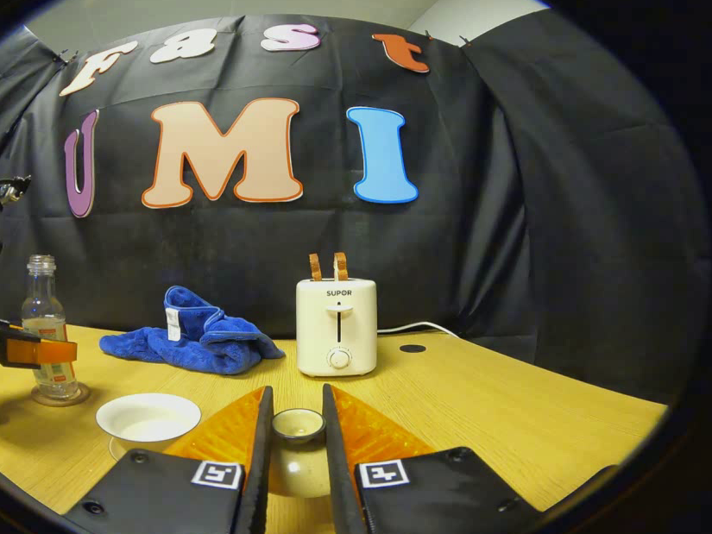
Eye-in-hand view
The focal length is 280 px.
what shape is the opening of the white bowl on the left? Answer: its opening is round.
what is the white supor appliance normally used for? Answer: it's a toaster, used for toasting slices of bread.
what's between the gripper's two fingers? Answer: there's a small round cup between the fingers.
Estimate depth: the cup @ 148,418. Report lengths in centimeters. Tell me briefly. Answer: Maybe 14.1 cm.
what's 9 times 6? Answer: it's 54
Along the viewing direction, how far away is the toaster @ 337,325? Report lengths in centimeters. Tell me briefly. Answer: Roughly 41.3 cm from the viewpoint.
